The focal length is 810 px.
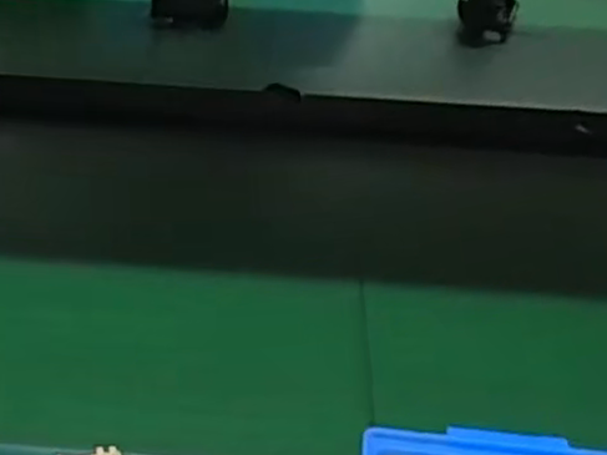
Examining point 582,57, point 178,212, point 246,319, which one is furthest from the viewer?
point 178,212

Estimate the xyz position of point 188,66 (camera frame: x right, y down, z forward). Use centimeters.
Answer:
(-10.8, -15.2, 75.9)

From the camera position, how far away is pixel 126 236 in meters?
0.847

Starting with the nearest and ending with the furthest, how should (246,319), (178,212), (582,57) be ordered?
(246,319), (582,57), (178,212)

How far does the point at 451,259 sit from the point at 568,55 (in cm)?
22.3

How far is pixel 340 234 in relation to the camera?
868 mm

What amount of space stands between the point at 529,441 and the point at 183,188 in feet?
1.861

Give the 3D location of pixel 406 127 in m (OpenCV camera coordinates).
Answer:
(0.104, -0.101, 0.836)

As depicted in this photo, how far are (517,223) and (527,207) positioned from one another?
19 mm

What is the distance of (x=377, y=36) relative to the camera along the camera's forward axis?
861mm

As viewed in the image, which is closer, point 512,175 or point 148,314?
point 148,314

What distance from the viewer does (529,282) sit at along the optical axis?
2.664 feet

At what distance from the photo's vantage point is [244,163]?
86.2 cm

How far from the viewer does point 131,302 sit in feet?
1.650

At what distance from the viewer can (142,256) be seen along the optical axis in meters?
0.854

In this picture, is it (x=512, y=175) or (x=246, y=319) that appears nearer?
(x=246, y=319)

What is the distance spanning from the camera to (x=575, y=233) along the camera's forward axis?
78.6 centimetres

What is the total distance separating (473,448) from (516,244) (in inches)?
19.26

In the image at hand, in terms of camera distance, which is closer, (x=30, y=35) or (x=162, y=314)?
(x=162, y=314)

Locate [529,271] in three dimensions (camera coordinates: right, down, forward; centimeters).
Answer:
(21.5, 4.2, 81.1)

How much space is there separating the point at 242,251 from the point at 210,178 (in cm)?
8.5

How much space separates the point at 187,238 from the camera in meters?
0.864

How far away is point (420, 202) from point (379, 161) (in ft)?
0.194
